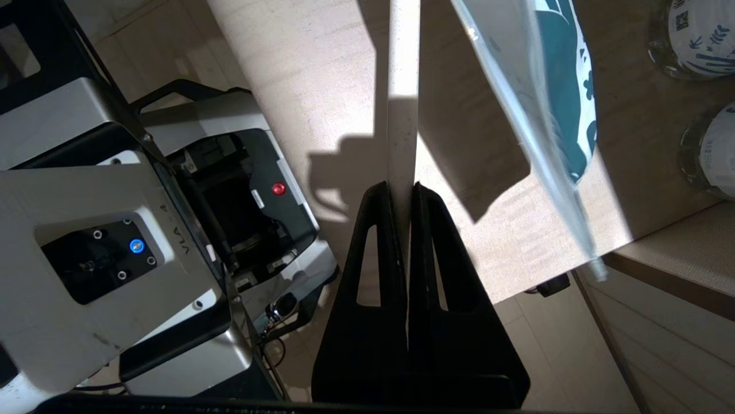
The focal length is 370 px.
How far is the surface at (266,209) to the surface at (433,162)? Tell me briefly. 59.1 centimeters
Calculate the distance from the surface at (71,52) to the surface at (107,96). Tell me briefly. Estimated: 5.4 centimeters.
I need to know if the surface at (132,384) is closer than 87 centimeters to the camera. yes
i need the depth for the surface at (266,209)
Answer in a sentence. It's about 79.4 centimeters away.
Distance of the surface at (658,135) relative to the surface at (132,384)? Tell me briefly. approx 56.8 centimeters
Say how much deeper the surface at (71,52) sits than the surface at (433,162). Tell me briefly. Looks like 12.5 centimeters.
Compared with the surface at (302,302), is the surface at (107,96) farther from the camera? no
